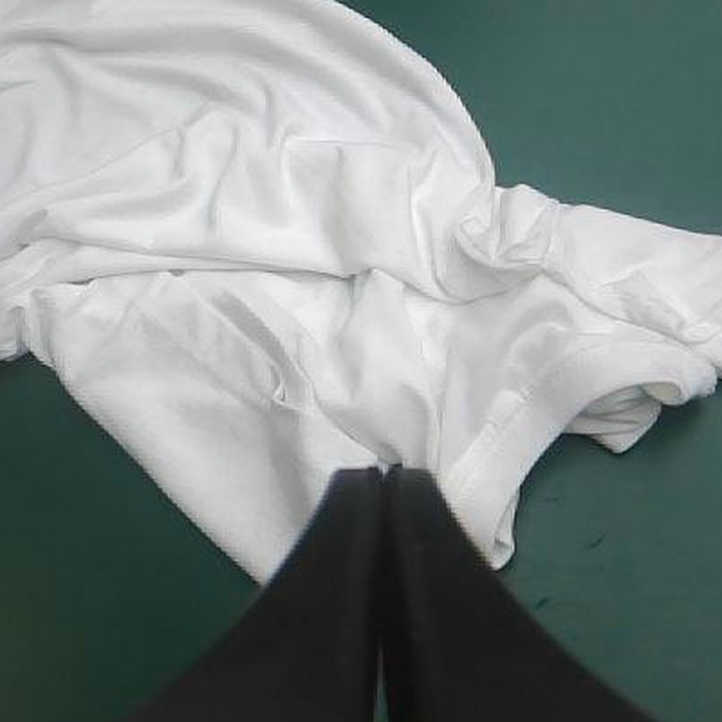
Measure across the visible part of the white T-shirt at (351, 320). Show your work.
Physical size: about 26.2 cm
Edges: (257, 576), (441, 80)
Apparent size = sqrt((441 - 257)^2 + (576 - 80)^2) = 529 px
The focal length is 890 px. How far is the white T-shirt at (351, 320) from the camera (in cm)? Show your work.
Distance = focal length * physical size / apparent size = 890 * 26.2 / 529 = 44.1 cm
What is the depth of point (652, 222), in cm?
41.5
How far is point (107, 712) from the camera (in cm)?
37.1
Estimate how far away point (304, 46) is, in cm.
49.2
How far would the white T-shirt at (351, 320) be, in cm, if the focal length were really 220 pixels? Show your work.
Distance = focal length * physical size / apparent size = 220 * 26.2 / 529 = 10.9 cm
